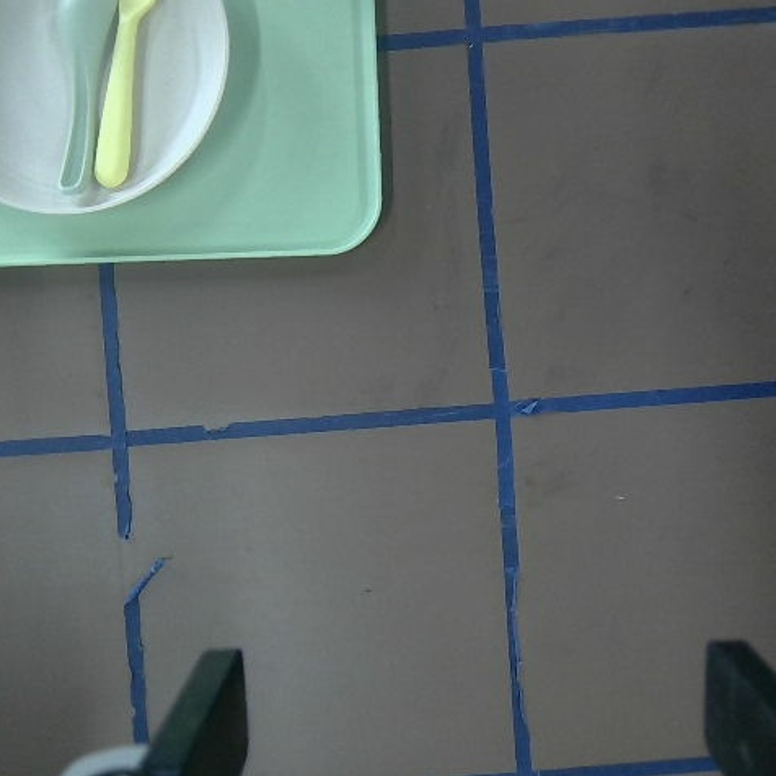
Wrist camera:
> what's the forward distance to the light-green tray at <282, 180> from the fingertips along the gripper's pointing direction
It's 33.6 centimeters.
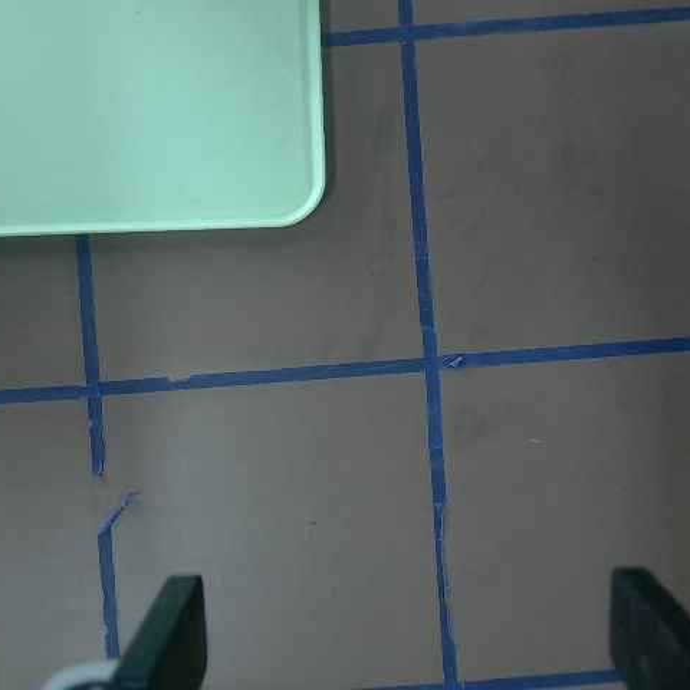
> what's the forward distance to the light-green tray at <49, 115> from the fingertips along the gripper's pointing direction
It's 33.3 centimeters.
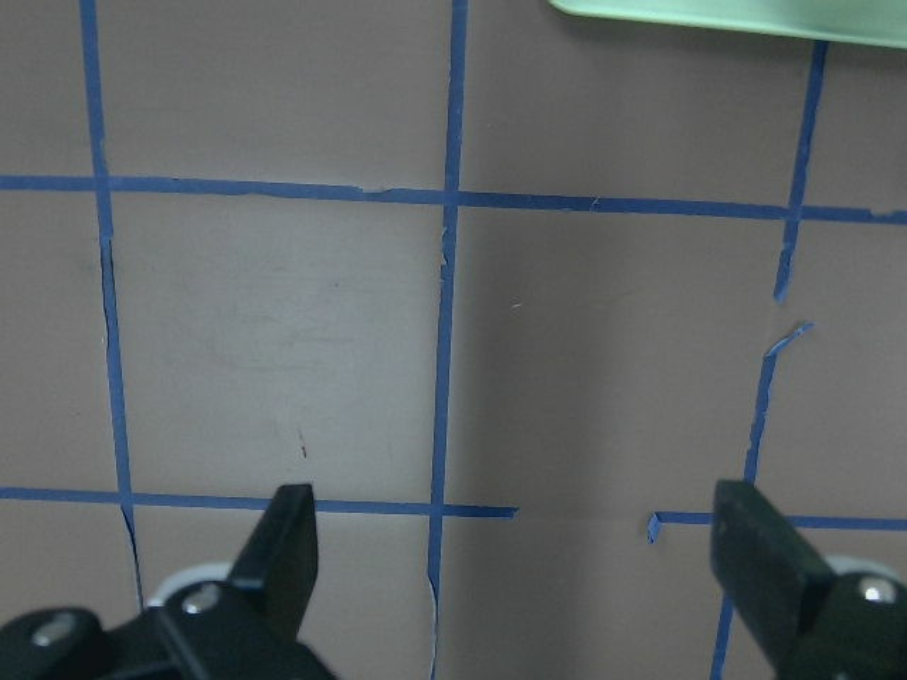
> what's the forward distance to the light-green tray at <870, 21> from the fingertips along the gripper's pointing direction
It's 32.1 centimeters.
